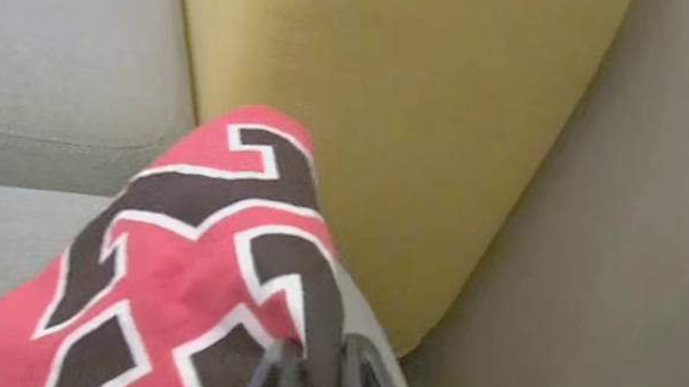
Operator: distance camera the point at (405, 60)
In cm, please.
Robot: 46.1 cm
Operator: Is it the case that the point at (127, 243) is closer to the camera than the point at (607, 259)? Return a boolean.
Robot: True
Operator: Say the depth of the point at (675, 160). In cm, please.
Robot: 43.6 cm
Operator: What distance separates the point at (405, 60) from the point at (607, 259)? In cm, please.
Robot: 22.9 cm
